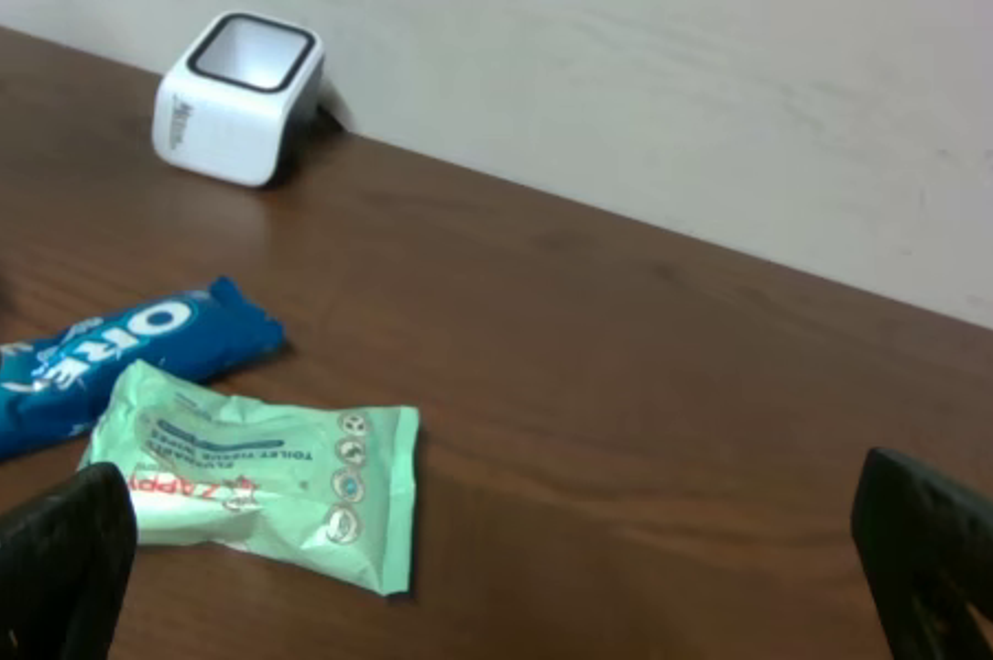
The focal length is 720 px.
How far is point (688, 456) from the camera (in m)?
0.375
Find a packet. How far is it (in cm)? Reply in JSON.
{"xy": [276, 480], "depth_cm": 25.8}
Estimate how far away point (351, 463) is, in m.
0.275
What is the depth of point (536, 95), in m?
0.584
